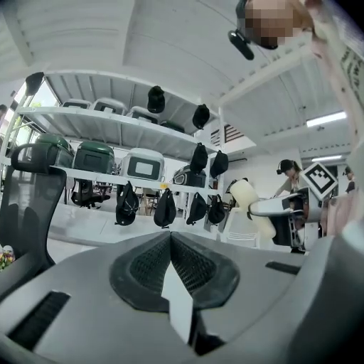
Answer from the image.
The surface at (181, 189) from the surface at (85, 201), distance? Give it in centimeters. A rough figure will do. ~144 centimeters.
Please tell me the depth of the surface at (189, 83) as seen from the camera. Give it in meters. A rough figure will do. ~1.54 meters.
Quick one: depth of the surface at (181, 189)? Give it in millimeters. ~805 millimeters.
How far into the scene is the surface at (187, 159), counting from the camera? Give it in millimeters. ~1493 millimeters.
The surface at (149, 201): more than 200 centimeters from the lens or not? Yes.
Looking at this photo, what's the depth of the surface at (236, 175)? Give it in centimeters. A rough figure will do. ~456 centimeters.
